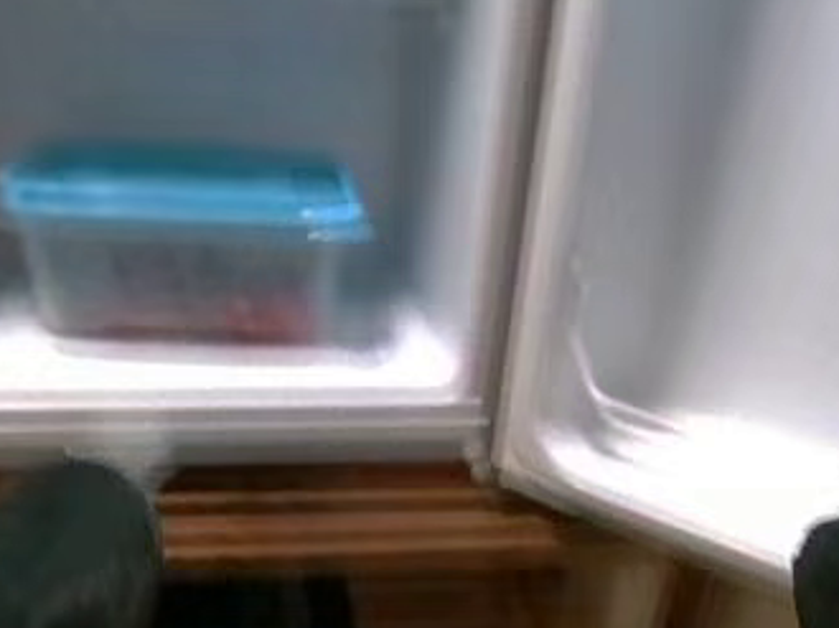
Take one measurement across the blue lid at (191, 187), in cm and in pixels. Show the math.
Actual size ≈ 18.2 cm
Endpoints: (1, 173), (359, 201)
Size in pixels = sqrt((359 - 1)^2 + (201 - 173)^2) = 359 px
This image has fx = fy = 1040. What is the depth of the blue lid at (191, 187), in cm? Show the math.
Distance from the camera = focal length * actual size / size in pixels = 1040 * 18.2 / 359 = 52.7 cm
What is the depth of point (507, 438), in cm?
42.5
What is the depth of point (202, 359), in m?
0.55
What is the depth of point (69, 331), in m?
0.54
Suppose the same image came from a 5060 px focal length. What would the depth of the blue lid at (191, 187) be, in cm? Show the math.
Distance from the camera = focal length * actual size / size in pixels = 5060 * 18.2 / 359 = 256.5 cm
